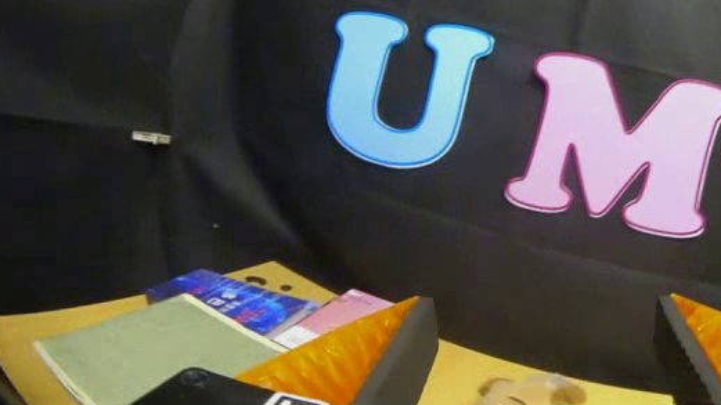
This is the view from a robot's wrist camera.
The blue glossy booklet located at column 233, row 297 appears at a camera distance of 0.788 m.
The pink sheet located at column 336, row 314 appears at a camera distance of 0.725 m.
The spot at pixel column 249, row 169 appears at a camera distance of 1.156 m.
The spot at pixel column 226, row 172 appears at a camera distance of 1.175 m.
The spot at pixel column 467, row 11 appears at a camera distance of 0.762 m.
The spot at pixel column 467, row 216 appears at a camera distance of 0.827 m.
